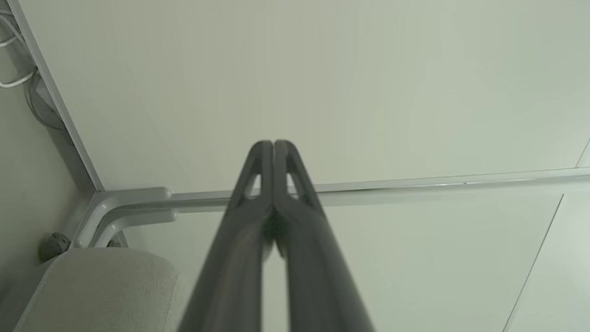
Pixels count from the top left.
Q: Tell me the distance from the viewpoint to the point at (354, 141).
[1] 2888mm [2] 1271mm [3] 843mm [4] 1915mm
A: [3] 843mm
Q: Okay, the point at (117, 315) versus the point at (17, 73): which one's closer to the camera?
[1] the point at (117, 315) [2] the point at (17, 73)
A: [1] the point at (117, 315)
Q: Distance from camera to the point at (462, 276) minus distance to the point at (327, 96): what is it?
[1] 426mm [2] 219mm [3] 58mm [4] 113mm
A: [1] 426mm
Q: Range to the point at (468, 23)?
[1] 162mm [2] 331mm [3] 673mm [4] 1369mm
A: [3] 673mm
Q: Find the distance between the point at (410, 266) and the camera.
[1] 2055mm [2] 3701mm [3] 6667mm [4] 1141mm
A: [4] 1141mm
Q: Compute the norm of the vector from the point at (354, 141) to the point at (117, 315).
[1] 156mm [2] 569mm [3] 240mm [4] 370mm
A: [2] 569mm
